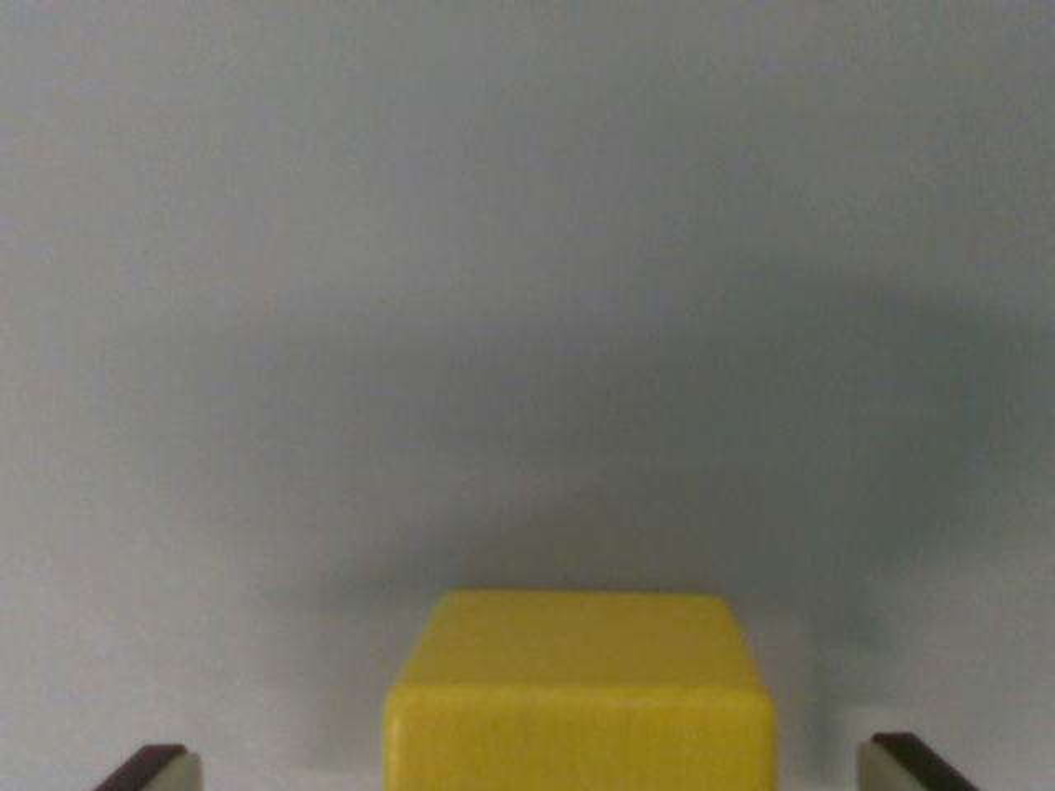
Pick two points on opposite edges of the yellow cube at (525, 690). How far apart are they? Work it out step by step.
True span ≈ 4.3 cm
Edge pixels: (391, 690), (765, 690)
Span in the image = 765 - 391 = 374 px
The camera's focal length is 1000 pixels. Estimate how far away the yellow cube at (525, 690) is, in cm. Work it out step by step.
Distance = focal length * true span / span in the image = 1000 * 4.3 / 374 = 11.5 cm
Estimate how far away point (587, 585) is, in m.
0.154
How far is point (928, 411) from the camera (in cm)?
14.8
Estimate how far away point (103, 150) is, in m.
0.150
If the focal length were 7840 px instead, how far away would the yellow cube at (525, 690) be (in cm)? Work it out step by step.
Distance = focal length * true span / span in the image = 7840 * 4.3 / 374 = 90.1 cm
